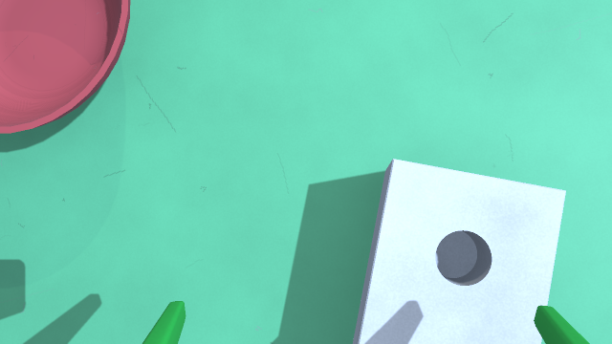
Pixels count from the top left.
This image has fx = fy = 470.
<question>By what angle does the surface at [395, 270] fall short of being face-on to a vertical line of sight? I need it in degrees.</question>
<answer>0</answer>
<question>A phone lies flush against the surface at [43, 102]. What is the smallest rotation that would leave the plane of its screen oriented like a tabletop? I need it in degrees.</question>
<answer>37</answer>
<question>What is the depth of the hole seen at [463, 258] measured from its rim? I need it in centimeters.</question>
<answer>2</answer>
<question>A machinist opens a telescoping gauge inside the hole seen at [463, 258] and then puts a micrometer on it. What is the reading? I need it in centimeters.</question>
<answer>2</answer>
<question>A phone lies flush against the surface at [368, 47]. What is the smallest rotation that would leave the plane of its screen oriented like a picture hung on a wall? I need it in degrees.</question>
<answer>90</answer>
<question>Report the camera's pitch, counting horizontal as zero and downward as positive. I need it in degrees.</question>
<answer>82</answer>
